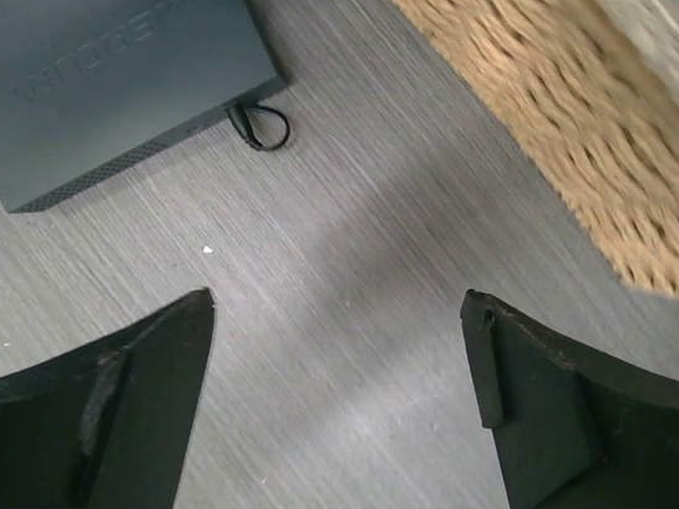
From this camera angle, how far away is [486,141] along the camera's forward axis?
0.25m

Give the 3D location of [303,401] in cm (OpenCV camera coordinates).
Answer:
(-2.0, 8.1, 26.9)

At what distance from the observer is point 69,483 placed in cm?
7.4

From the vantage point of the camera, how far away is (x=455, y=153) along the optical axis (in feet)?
0.82

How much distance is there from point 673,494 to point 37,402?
0.272ft

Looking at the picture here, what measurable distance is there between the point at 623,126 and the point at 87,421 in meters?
0.16

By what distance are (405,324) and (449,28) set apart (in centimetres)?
14.6

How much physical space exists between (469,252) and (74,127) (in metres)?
0.21

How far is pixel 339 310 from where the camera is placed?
26.3 cm

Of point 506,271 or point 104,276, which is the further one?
point 104,276

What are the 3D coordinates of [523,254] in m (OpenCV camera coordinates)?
(0.096, 0.000, 0.252)

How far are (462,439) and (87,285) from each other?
8.85 inches

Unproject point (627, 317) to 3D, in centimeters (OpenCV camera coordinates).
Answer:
(14.9, 3.3, 24.9)

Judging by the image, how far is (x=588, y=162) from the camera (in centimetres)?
18.5

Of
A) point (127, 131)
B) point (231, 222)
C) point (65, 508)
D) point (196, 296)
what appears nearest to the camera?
point (65, 508)

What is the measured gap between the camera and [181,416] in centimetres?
12.2

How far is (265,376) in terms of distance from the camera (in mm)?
270

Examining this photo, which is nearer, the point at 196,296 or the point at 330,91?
the point at 196,296

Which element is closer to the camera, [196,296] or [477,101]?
[196,296]

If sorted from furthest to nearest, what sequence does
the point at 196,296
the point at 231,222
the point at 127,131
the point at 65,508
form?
the point at 231,222 → the point at 127,131 → the point at 196,296 → the point at 65,508

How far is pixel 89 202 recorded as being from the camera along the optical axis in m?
0.27

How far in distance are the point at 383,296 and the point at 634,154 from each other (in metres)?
0.14

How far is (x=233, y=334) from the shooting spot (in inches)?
10.65
